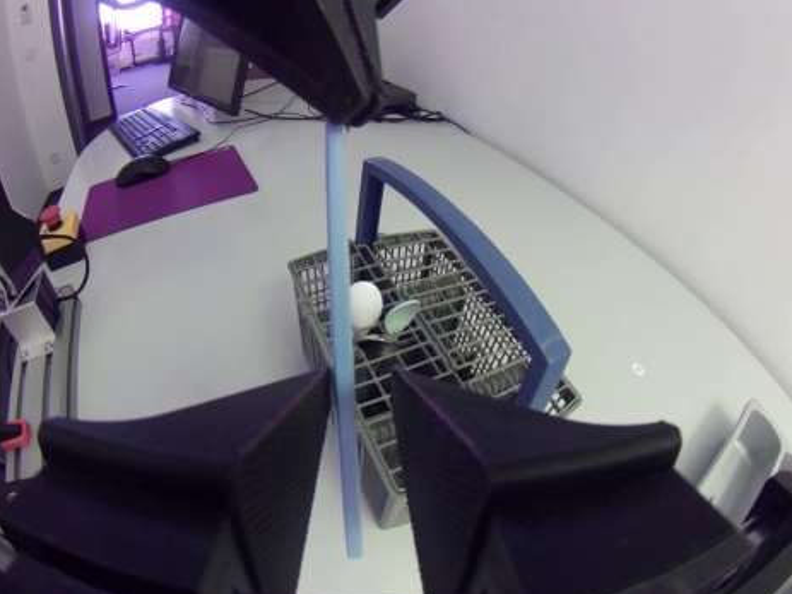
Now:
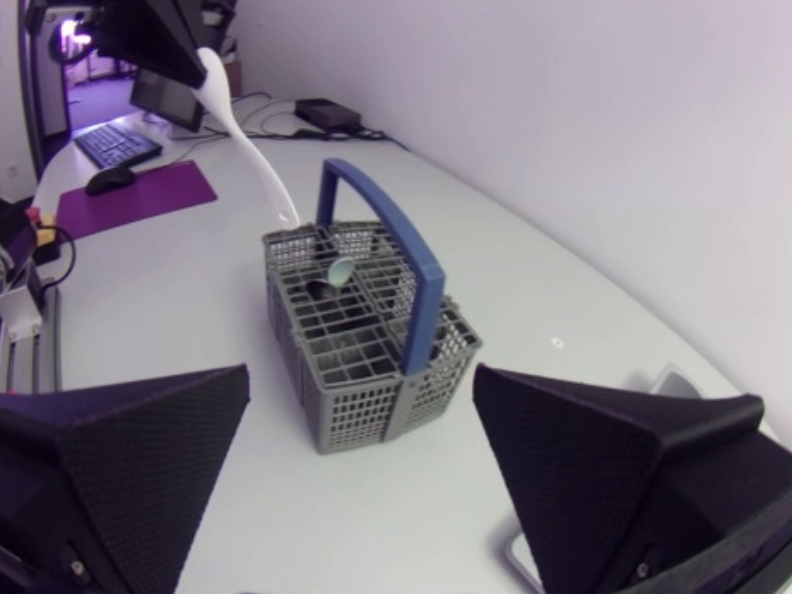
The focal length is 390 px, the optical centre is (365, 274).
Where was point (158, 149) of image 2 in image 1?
[195, 135]
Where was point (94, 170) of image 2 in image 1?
[127, 159]
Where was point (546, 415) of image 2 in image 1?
on the gripper
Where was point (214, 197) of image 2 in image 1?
[254, 188]
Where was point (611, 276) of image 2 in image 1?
[690, 285]
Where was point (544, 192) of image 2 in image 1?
[621, 186]
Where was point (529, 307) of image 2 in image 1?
[608, 324]
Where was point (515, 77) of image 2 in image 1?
[588, 55]
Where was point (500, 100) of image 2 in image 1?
[571, 80]
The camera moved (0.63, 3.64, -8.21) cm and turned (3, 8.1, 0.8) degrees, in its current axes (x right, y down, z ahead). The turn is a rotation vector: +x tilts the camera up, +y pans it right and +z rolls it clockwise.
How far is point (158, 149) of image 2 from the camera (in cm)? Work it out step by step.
Match in image 1: (195, 135)
Lens distortion: too large to triangulate
Depth ≈ 87.0 cm
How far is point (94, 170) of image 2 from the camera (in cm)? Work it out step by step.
Match in image 1: (127, 159)
Lens distortion: too large to triangulate
Depth ≈ 80.3 cm
